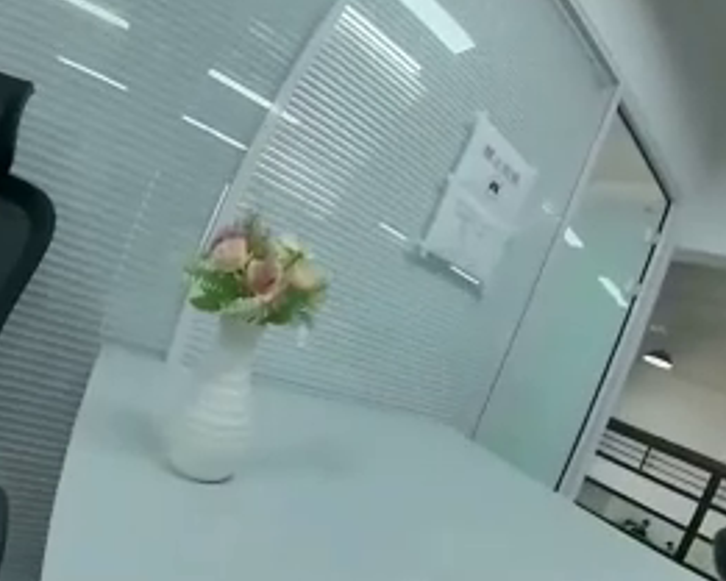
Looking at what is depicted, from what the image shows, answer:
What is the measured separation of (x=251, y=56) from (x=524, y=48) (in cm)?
91.8

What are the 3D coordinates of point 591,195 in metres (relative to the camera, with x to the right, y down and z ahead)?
(0.974, -0.463, 1.697)

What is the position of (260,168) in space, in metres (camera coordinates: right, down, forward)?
(-0.246, -0.288, 1.046)

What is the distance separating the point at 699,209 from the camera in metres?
2.032

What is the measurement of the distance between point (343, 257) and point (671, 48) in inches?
84.25

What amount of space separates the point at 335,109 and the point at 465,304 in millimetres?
723

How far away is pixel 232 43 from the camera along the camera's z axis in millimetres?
968

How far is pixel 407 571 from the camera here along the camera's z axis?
410 millimetres

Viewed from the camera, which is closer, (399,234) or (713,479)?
(399,234)

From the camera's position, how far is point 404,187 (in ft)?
4.042

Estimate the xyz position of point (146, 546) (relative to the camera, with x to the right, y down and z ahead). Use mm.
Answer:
(-210, 214, 339)

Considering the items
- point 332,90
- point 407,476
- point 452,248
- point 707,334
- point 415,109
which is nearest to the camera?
point 407,476

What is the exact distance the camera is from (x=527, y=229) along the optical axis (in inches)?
58.74

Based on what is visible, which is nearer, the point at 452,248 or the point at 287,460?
the point at 287,460

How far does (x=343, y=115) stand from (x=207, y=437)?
2.918 feet

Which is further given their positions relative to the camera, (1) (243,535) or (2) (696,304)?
(2) (696,304)

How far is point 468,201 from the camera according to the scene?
133.4 centimetres

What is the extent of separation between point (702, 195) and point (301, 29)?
7.912 feet

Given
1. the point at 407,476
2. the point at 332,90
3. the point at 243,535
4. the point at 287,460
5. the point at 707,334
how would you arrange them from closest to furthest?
the point at 243,535
the point at 287,460
the point at 407,476
the point at 332,90
the point at 707,334

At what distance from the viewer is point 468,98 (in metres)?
1.282

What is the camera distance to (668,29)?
1741mm

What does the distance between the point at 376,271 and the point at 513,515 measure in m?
0.770

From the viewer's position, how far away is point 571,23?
4.709ft
